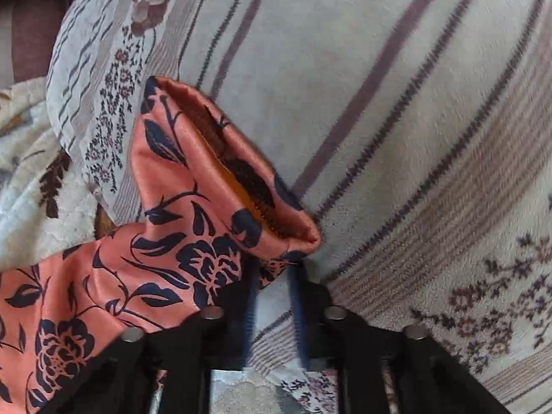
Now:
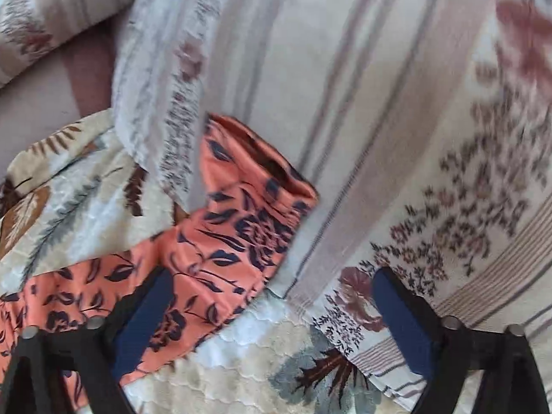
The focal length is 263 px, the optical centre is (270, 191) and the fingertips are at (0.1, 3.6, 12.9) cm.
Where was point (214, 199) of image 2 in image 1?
[150, 219]
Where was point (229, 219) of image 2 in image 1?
[170, 248]
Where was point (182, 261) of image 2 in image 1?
[98, 295]
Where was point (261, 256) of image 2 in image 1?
[213, 299]
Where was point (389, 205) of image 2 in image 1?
[460, 255]
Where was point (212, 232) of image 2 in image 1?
[142, 264]
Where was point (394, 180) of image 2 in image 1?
[479, 218]
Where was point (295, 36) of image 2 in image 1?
out of view
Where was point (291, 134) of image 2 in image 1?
[293, 129]
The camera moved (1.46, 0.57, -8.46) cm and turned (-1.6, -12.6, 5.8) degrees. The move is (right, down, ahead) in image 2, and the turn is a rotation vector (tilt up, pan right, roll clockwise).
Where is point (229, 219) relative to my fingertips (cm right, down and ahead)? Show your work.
In image 1: (170, 248)
Lens distortion: too large to triangulate
Estimated depth ≈ 22.0 cm
Right of the camera = (x − centre x) × depth / focal length = (229 − 270) × 22.0 / 263 = -3.4 cm
Down from the camera = (y − centre y) × depth / focal length = (219 − 191) × 22.0 / 263 = 2.3 cm
From the fingertips = (right, down, depth) − fingertips = (-3.4, 2.3, 22.0) − (0.1, 3.6, 12.9) = (-3.5, -1.3, 9.1) cm
Would the fingertips close on that exact spot? no
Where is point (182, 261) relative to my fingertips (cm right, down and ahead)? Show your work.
In image 1: (98, 295)
Lens distortion: too large to triangulate
Estimated depth ≈ 24.9 cm
Right of the camera ≈ -8.8 cm
Down from the camera ≈ 7.2 cm
From the fingertips = (right, down, depth) − fingertips = (-8.8, 7.2, 24.9) − (0.1, 3.6, 12.9) = (-8.9, 3.6, 12.0) cm
Would the fingertips close on that exact spot? no
